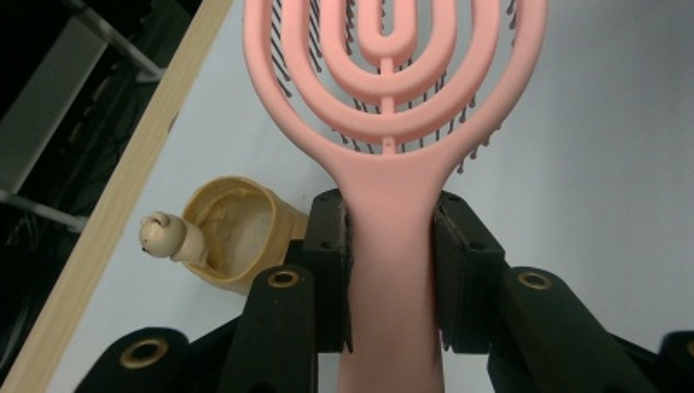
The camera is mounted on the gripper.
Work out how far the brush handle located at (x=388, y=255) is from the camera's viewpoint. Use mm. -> 85
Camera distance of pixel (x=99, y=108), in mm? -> 1835
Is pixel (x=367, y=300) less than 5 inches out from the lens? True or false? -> True.
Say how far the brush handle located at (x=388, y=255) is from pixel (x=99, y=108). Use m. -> 2.175
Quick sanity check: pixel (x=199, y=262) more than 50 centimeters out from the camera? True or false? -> False.
